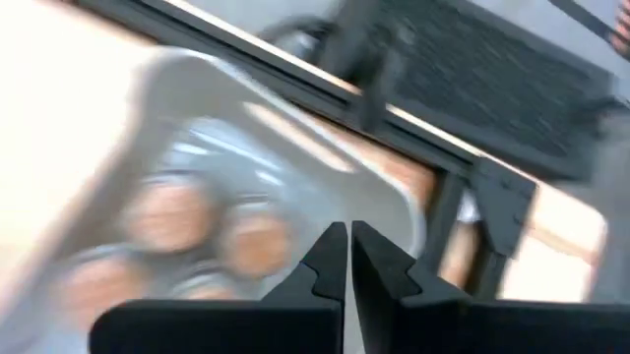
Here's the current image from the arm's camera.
In this image, the depth of the surface at (x=336, y=233) is roughly 9.3 cm.
The actual distance between the surface at (x=185, y=326) and the surface at (x=67, y=185) is close to 19.0 cm.
The estimated depth of the surface at (x=67, y=185) from the camera is 17.8 cm.
The 3D distance between the surface at (x=265, y=62) and the surface at (x=424, y=186) comes to 13.6 cm.
Of the surface at (x=265, y=62) and the surface at (x=185, y=326), the one nearer the lens is the surface at (x=185, y=326).
The depth of the surface at (x=389, y=107) is 19.6 cm.
As far as I can tell, the surface at (x=424, y=186) is 22.8 cm from the camera.
Relative to the camera, the surface at (x=563, y=223) sits at a depth of 27.3 cm.
